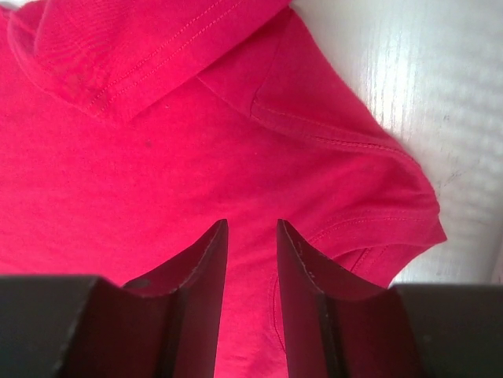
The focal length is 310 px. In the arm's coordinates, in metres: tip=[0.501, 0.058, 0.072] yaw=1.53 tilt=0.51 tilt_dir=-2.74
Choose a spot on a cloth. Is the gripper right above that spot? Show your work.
Cloth: at (156, 117)
Where the gripper would land: (270, 185)
Error right in the picture ≈ -0.076 m
Error up in the picture ≈ 0.041 m
Picture right, in the arm's axes = (cos(yaw), sin(yaw)) = (cos(1.53), sin(1.53)) = (0.041, 0.999)
Picture up, in the arm's axes = (-sin(yaw), cos(yaw)) = (-0.999, 0.041)
Move = error right × picture right + error up × picture up = -0.076 × (0.041, 0.999) + 0.041 × (-0.999, 0.041) = (-0.044, -0.074) m
Goal = tip + move = (0.501, 0.058) + (-0.044, -0.074) = (0.457, -0.016) m
Distance to move = √((-0.044)² + (-0.074)²) = 0.086 m
Lined up (within 0.02 m)? 0.086 ≥ 0.02, so no
